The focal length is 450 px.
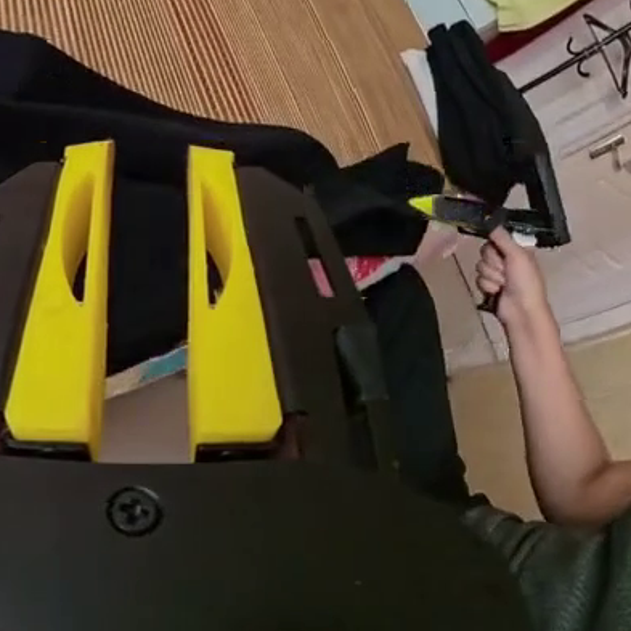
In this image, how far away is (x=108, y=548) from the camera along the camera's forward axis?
51 mm

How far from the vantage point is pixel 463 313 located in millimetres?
2659

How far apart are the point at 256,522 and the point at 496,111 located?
1.11 m

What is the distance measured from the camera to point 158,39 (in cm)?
41.2

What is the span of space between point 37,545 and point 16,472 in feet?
0.03

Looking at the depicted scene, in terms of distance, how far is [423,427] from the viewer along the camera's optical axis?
663 millimetres

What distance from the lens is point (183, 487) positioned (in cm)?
5.8

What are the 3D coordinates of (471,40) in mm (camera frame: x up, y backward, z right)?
(595, -947, 415)

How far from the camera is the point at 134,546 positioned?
52mm

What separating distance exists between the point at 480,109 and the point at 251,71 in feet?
2.17

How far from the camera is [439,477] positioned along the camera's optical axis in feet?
2.07

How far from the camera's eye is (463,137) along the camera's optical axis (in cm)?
100.5

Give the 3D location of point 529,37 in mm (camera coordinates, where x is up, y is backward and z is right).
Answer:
(1338, -2119, 1285)

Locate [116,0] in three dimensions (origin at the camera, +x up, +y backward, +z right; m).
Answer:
(0.335, -0.372, -0.201)

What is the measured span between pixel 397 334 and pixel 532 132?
0.68m

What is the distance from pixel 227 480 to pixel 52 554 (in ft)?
0.08

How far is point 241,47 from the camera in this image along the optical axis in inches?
20.89
